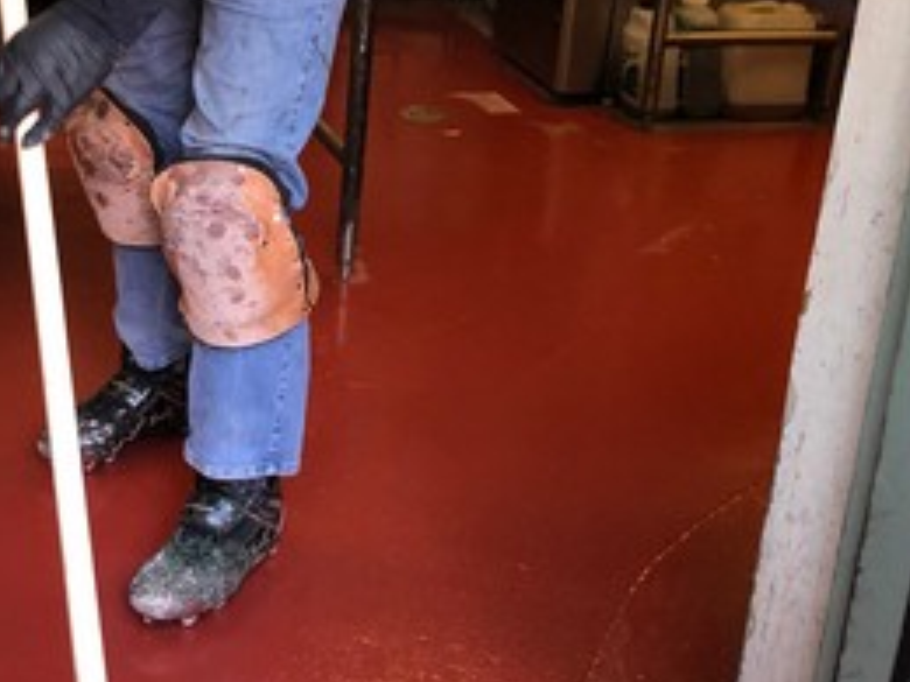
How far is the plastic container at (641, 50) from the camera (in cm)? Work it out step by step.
Edge pixels: (645, 5), (640, 113)
Actual span ≈ 27.6 cm
Apparent span = √((645 − 640)² + (113 − 5)²) = 108 px
Focal length ≈ 1650 px
Distance = focal length × actual span / apparent span = 1650 × 27.6 / 108 = 421.7 cm
